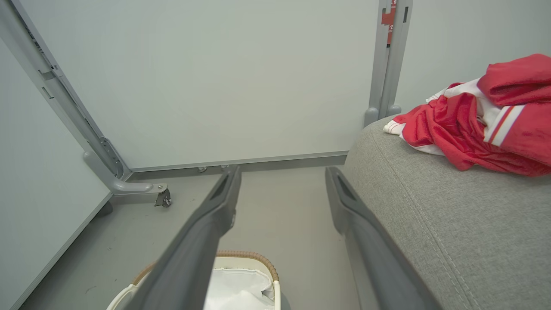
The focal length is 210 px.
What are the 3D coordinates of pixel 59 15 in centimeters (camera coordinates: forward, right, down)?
(54.5, -60.3, -38.9)

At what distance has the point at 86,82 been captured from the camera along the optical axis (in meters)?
0.66

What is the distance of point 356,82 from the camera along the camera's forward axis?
62.5 centimetres

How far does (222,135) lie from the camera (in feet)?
2.49

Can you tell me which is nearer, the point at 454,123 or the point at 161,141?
the point at 454,123

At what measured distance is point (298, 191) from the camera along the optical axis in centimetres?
73.9

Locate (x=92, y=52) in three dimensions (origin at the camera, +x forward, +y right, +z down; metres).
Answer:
(0.604, -0.545, -0.306)

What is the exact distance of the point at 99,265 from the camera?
2.030 ft

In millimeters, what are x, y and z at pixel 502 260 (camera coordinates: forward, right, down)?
(173, 200, 93)

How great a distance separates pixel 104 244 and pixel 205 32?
2.432 feet

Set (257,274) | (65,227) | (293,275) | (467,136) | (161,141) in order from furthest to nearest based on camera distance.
1. (161,141)
2. (65,227)
3. (293,275)
4. (257,274)
5. (467,136)

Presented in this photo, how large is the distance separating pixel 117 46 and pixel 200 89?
25.8 centimetres

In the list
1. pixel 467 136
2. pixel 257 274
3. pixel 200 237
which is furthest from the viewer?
pixel 257 274

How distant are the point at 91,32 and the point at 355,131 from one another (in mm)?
851

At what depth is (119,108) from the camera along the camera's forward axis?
711 mm

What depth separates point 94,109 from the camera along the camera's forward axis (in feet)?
2.35

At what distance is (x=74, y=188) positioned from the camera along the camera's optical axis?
0.63 meters

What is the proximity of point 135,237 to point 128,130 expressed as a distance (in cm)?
37.7

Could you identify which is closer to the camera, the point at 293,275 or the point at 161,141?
the point at 293,275

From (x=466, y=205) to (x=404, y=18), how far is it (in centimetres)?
52.4

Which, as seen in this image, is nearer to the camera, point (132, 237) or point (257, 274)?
point (257, 274)

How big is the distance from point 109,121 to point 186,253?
0.90m

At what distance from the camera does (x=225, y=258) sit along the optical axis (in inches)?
17.06
